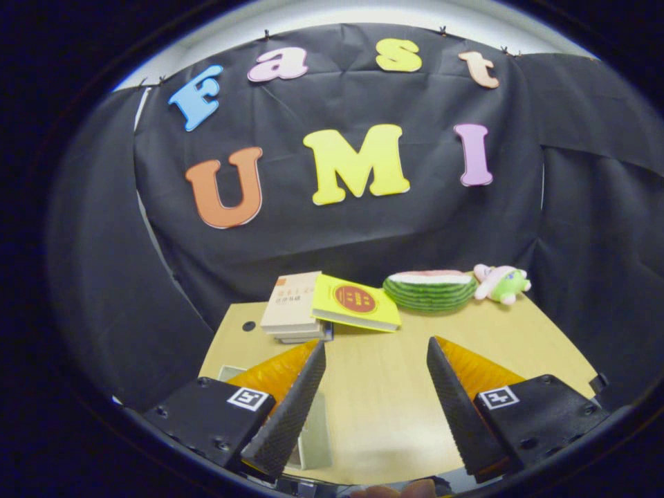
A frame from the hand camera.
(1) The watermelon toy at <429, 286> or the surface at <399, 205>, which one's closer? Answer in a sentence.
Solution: The watermelon toy at <429, 286> is nearer the lens.
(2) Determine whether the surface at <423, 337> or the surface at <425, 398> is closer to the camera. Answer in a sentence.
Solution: The surface at <425, 398> sits closer.
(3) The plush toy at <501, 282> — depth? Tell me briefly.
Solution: Estimated at 57.5 cm.
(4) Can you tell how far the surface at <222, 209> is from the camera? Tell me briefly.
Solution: Approximately 83.0 cm.
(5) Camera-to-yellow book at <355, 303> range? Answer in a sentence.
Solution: The camera is 63.8 cm from the yellow book at <355, 303>.
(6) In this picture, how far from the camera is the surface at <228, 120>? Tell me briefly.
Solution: Maybe 69.0 cm.
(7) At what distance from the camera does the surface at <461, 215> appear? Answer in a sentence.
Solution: I'd estimate 80.9 cm.
